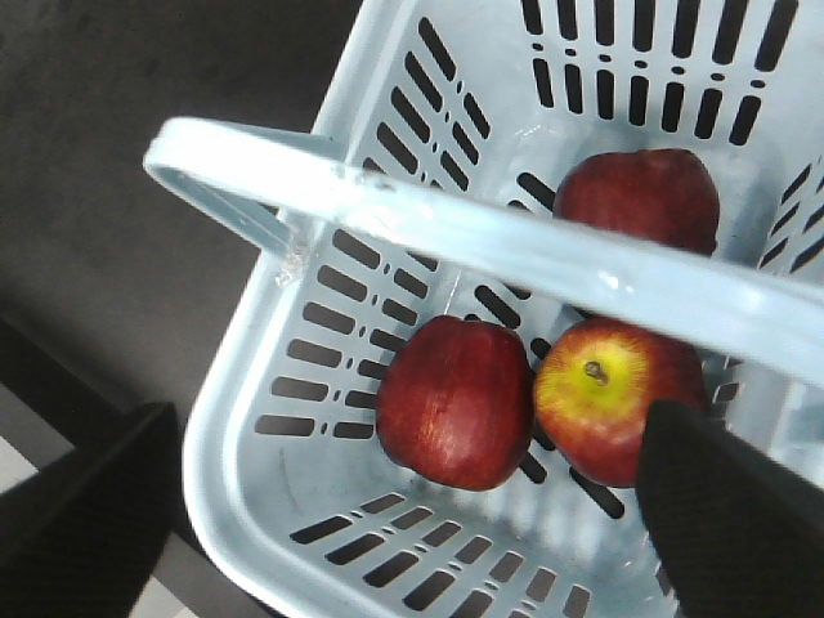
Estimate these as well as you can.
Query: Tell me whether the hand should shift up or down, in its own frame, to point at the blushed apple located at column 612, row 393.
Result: down
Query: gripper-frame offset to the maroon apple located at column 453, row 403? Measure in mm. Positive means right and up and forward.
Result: 22, -86, 160
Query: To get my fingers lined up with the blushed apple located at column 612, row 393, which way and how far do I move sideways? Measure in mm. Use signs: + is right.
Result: 88
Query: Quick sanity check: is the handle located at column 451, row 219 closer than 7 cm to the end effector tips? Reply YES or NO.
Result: YES
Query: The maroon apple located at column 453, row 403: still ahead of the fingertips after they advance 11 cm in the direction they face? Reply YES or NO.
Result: YES
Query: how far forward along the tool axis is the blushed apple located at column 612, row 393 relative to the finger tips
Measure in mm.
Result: 139
